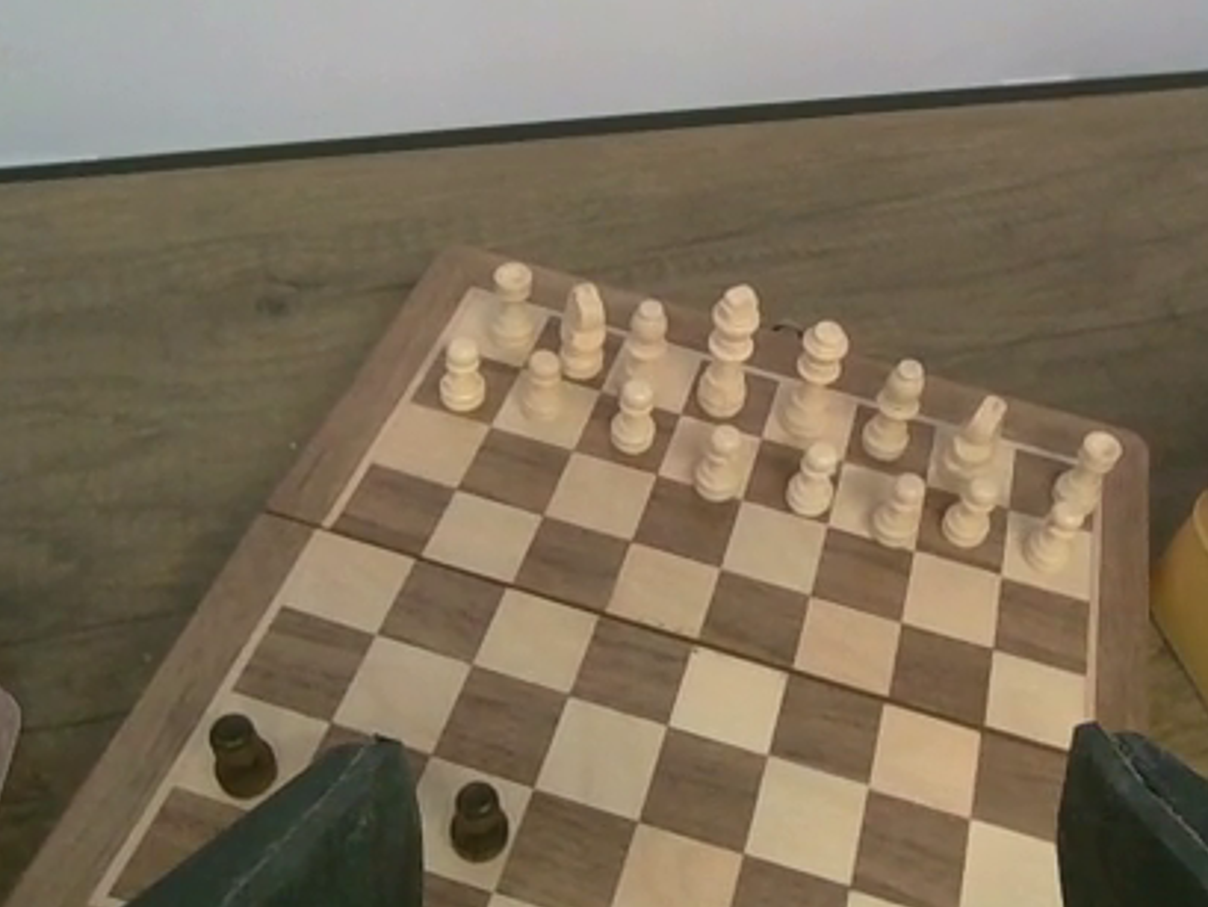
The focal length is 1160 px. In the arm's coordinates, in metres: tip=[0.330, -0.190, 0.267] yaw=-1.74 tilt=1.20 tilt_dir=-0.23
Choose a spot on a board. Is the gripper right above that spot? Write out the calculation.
Board: pixel (766, 731)
Spot straight below the gripper: below the picture
Offset right in the picture ≈ 0.041 m
Offset up in the picture ≈ 0.124 m
Picture right, in the arm's axes = (cos(yaw), sin(yaw)) = (cos(-1.74), sin(-1.74)) = (-0.168, -0.986)
Picture up, in the arm's axes = (-sin(yaw), cos(yaw)) = (0.986, -0.168)
Move = offset right × picture right + offset up × picture up = 0.041 × (-0.168, -0.986) + 0.124 × (0.986, -0.168) = (0.115, -0.061) m
New position = tip + move = (0.330, -0.190) + (0.115, -0.061) = (0.445, -0.251) m
Length of the move = √(0.115² + (-0.061)²) = 0.130 m
Lined up (within 0.02 m)? 0.130 ≥ 0.02, so no
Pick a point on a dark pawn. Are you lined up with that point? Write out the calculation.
Dark pawn: pixel (240, 757)
Spot straight below the gripper: below the picture
Offset right in the picture ≈ -0.101 m
Offset up in the picture ≈ 0.097 m
Picture right, in the arm's axes = (cos(yaw), sin(yaw)) = (cos(-1.74), sin(-1.74)) = (-0.168, -0.986)
Picture up, in the arm's axes = (-sin(yaw), cos(yaw)) = (0.986, -0.168)
Move = offset right × picture right + offset up × picture up = -0.101 × (-0.168, -0.986) + 0.097 × (0.986, -0.168) = (0.113, 0.083) m
New position = tip + move = (0.330, -0.190) + (0.113, 0.083) = (0.443, -0.107) m
Length of the move = √(0.113² + 0.083²) = 0.140 m
Lined up (within 0.02 m)? 0.140 ≥ 0.02, so no
